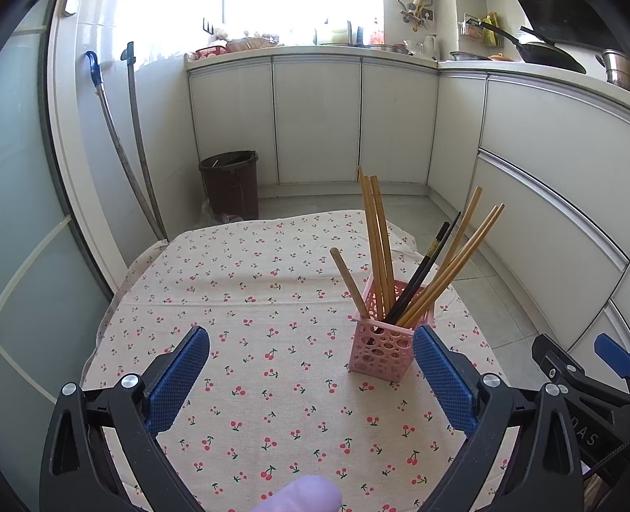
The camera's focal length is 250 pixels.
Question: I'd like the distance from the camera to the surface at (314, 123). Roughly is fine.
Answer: approx. 1058 millimetres

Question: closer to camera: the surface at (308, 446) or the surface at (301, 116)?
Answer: the surface at (308, 446)

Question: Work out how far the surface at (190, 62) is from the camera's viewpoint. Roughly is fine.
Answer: approx. 786 millimetres

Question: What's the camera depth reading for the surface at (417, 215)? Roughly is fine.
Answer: approx. 1158 millimetres

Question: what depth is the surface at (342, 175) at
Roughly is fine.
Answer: approx. 1236 millimetres

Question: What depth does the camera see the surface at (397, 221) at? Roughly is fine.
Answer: approx. 1108 millimetres

